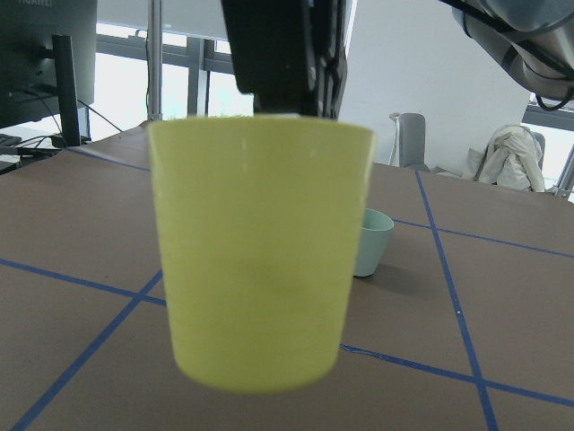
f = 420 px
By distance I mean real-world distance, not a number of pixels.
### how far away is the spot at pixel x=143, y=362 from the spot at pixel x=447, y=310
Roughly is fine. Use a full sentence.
distance from the spot at pixel x=447, y=310 to the spot at pixel x=143, y=362 is roughly 40 centimeters

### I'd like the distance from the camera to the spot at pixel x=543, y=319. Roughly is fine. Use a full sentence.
In this image, the depth of the spot at pixel x=543, y=319 is roughly 59 centimeters.

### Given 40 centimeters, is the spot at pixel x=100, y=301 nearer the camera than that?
no

